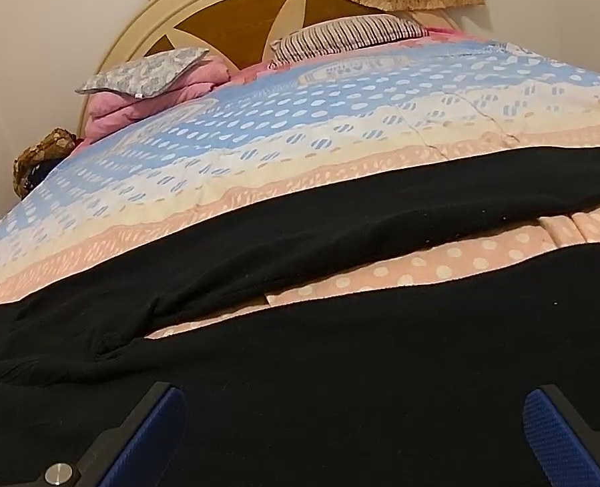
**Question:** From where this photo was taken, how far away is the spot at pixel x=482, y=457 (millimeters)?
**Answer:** 145

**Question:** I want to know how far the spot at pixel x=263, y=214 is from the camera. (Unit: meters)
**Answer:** 0.381

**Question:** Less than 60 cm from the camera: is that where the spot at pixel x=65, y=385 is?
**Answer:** Yes

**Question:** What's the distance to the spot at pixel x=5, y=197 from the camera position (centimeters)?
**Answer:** 173.5

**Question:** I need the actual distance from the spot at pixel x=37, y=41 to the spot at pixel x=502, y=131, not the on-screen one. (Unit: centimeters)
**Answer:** 219.5

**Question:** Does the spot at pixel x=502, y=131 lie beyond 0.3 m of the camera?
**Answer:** Yes

